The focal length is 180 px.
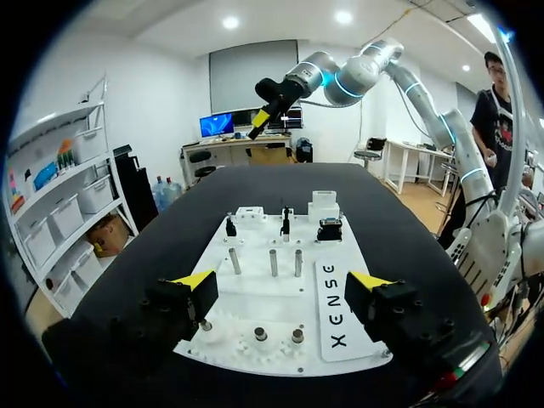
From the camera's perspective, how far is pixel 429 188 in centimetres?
262.9

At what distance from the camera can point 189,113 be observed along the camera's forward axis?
2344 millimetres

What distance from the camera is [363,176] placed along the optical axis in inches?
24.76

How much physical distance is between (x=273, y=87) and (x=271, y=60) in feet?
10.045

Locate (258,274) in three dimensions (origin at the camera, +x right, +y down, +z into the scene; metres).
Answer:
(-0.029, 0.089, 0.227)

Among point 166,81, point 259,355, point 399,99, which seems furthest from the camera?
point 399,99

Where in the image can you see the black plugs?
[286,223]

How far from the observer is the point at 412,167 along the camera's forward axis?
2.594 metres

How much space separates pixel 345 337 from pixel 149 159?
246.2 centimetres

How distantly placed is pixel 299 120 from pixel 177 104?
197.3 cm

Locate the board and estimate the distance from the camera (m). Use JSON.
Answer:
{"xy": [340, 328], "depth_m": 0.147}

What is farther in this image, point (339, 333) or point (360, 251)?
point (360, 251)

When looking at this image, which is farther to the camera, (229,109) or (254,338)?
(229,109)

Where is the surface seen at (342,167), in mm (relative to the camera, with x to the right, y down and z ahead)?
(275, -175, 739)

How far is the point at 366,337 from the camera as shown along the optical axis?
130 mm

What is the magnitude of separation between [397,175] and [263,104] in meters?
2.698

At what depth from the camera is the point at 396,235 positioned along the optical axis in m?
0.290

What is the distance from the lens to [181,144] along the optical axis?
91.88 inches

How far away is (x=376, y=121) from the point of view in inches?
97.00
